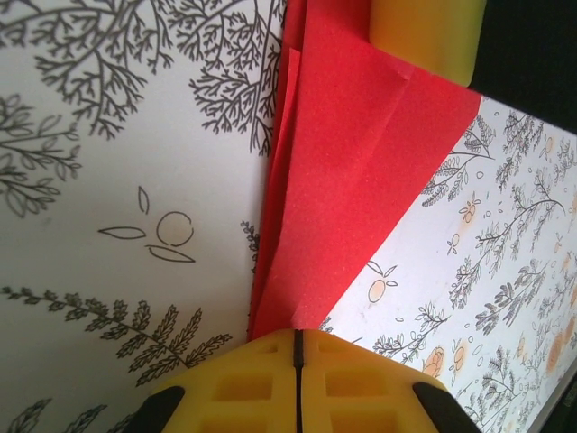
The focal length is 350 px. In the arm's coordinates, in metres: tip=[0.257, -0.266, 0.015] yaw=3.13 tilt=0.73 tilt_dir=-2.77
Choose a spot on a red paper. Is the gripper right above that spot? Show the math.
Red paper: pixel (377, 122)
Spot straight below the gripper: (291, 341)
Offset right in the picture ≈ 0.026 m
Offset up in the picture ≈ 0.057 m
Picture right, in the arm's axes = (cos(yaw), sin(yaw)) = (cos(3.13), sin(3.13)) = (-1.000, 0.012)
Picture up, in the arm's axes = (-sin(yaw), cos(yaw)) = (-0.012, -1.000)
Move = offset right × picture right + offset up × picture up = 0.026 × (-1.000, 0.012) + 0.057 × (-0.012, -1.000) = (-0.027, -0.057) m
New position = tip + move = (0.257, -0.266) + (-0.027, -0.057) = (0.230, -0.323) m
Distance to move = √((-0.027)² + (-0.057)²) = 0.063 m
Lined up (within 0.02 m)? 0.063 ≥ 0.02, so no
